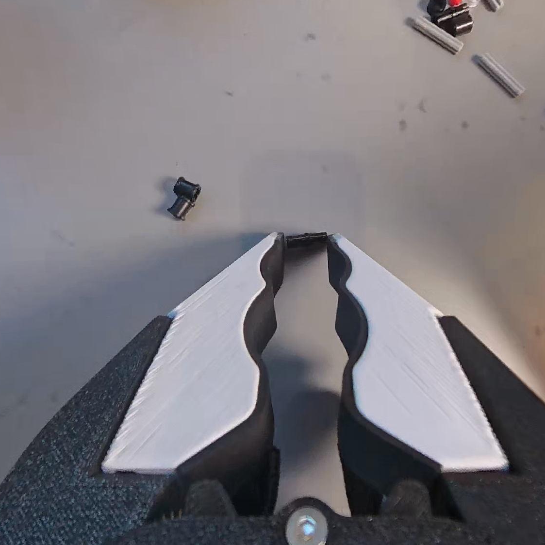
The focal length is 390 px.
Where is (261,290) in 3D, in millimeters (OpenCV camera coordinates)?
(-2, 5, 104)

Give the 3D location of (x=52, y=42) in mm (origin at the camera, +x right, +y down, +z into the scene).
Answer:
(-86, -92, 168)

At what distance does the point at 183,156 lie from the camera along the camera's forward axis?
16.2 centimetres

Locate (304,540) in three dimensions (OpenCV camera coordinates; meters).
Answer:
(0.005, 0.035, 0.051)

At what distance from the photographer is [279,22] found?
0.549ft

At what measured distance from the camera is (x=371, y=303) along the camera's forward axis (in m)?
0.10

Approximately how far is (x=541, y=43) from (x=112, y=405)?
0.22 metres

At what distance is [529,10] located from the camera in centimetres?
16.5

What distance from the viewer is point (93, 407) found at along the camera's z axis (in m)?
0.08

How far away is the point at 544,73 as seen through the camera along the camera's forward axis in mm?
162

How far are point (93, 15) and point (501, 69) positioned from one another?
0.561 ft

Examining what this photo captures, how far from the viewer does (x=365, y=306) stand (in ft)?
0.32

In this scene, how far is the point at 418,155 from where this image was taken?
0.16m

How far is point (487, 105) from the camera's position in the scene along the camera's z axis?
0.529 feet
